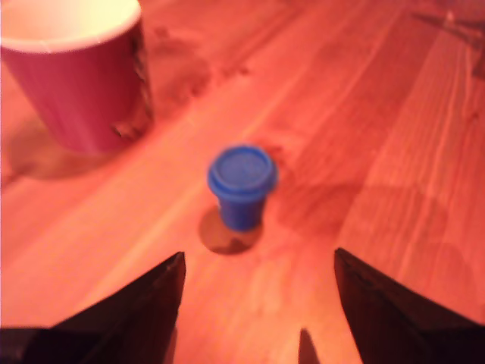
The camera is 16 cm above the tabletop.
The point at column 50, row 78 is 6 cm above the tabletop.
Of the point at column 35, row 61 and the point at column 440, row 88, the point at column 35, row 61 is higher.
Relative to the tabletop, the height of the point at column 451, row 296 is 0 cm.
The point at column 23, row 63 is 7 cm above the tabletop.
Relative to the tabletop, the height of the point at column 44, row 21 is 6 cm.
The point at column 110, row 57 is 7 cm above the tabletop.
